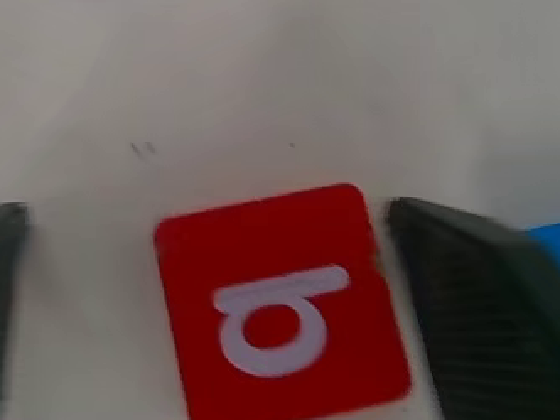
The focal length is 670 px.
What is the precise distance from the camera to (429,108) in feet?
0.373

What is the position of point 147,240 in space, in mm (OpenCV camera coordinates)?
(-21, 5, 104)

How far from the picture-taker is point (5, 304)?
0.275ft

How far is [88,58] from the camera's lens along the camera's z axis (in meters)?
0.105

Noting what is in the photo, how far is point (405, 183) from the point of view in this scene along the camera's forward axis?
11.2 cm

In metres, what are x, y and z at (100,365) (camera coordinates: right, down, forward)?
(-0.027, 0.023, 0.099)

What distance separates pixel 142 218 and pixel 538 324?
0.058m

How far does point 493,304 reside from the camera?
0.079 metres

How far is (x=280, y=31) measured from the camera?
0.361ft

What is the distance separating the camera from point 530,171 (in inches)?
4.55

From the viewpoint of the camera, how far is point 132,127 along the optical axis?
10.5 centimetres

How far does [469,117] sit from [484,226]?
3.1 cm

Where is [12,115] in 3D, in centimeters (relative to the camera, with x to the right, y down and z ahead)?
(-4.3, -1.5, 10.2)

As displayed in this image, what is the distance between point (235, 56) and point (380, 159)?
0.095 feet

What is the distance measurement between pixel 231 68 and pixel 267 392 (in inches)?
2.00

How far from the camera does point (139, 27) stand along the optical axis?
10.6cm
